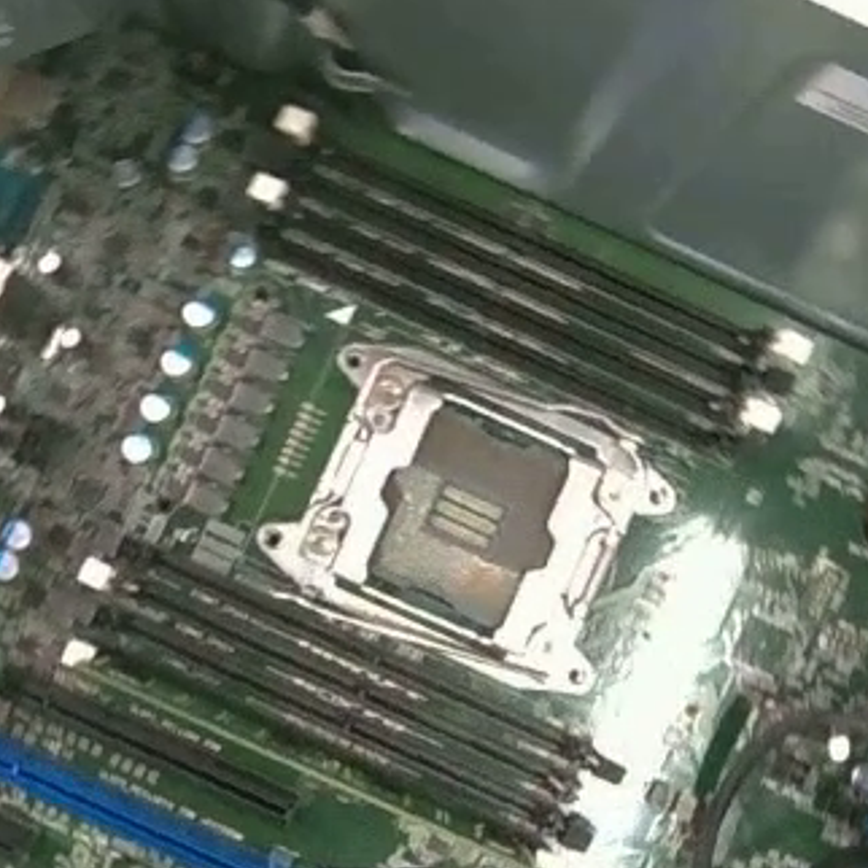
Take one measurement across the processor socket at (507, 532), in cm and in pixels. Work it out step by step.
Actual span ≈ 8.4 cm
Opposite edges: (330, 461), (605, 571)
Span in pixels = √((605 − 330)² + (571 − 461)²) = 296 px
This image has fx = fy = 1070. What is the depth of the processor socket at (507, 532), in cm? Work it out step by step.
Distance = focal length × actual span ÷ span in pixels = 1070 × 8.4 ÷ 296 = 30.4 cm
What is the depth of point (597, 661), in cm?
30.1
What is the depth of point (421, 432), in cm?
30.0
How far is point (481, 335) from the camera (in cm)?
30.0
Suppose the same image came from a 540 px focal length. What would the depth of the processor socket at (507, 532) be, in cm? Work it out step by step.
Distance = focal length × actual span ÷ span in pixels = 540 × 8.4 ÷ 296 = 15.3 cm
